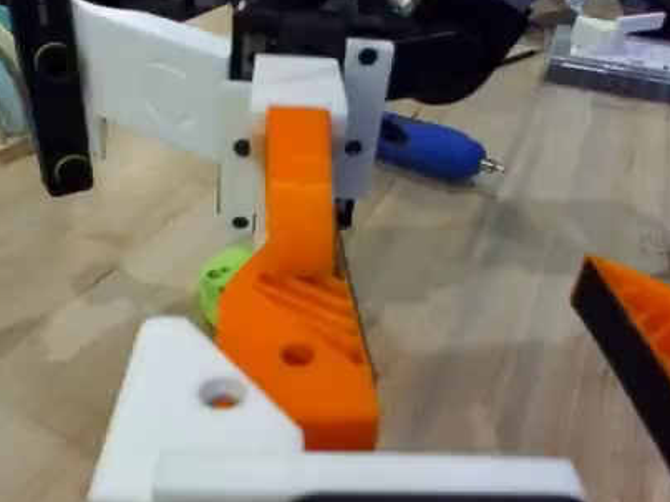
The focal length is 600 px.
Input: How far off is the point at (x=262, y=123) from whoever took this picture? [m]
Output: The camera is 0.192 m from the point at (x=262, y=123).
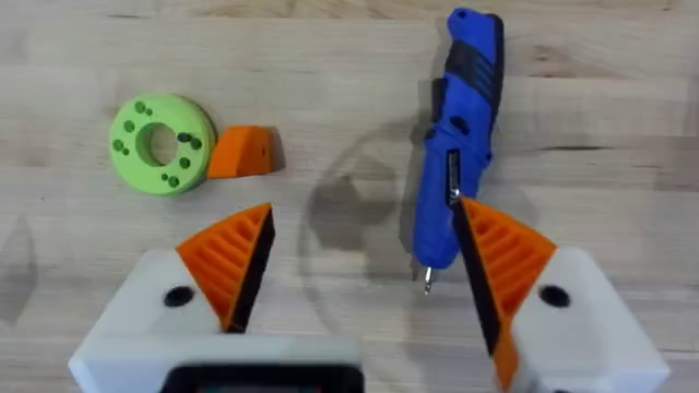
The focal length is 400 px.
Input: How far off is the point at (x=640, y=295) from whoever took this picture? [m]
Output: The camera is 0.345 m from the point at (x=640, y=295).
